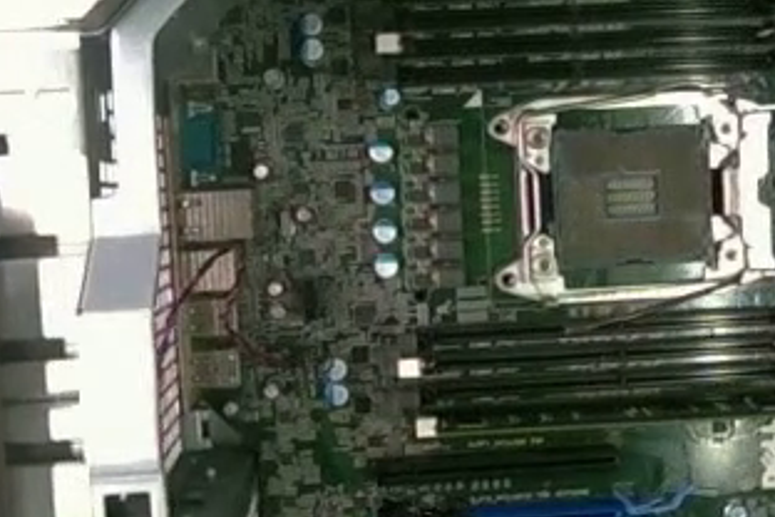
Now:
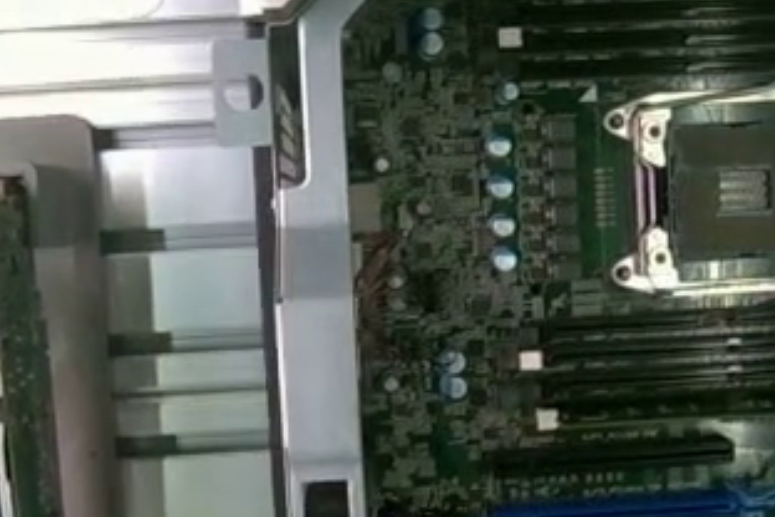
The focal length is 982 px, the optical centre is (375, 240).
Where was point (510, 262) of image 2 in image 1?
[391, 268]
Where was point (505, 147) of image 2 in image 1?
[386, 153]
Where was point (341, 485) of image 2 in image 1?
[144, 498]
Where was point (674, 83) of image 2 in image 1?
[559, 88]
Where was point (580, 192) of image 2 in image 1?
[463, 198]
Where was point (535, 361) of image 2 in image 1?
[413, 368]
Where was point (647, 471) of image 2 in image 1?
[533, 478]
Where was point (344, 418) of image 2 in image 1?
[146, 430]
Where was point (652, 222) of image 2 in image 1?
[536, 228]
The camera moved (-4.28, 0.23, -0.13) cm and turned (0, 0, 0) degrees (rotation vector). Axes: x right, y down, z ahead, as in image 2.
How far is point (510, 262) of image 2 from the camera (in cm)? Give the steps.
Match in image 1: (391, 268)
Lens distortion: small
Without the rotation = (391, 268) rotated by (0, 0, 0) degrees = (391, 268)
Disparity in x = 391 - 510 = -119 px
Pixels from centre = 391 - 375 = 16 px
Depth = (focal length * move right - pixels from centre * move ahead) / disparity = (982 * (-4.28) - 16 * (-0.13)) / (-119) = (-4202.96 - (-2.08)) / (-119) = -4200.88 / (-119) = 35.3 cm
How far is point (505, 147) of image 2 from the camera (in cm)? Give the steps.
Match in image 1: (386, 153)
Lens distortion: small
Without the rotation = (386, 153) rotated by (0, 0, 0) degrees = (386, 153)
Disparity in x = 386 - 505 = -119 px
Pixels from centre = 386 - 375 = 11 px
Depth = (focal length * move right - pixels from centre * move ahead) / disparity = (982 * (-4.28) - 11 * (-0.13)) / (-119) = (-4202.96 - (-1.43)) / (-119) = -4201.53 / (-119) = 35.3 cm
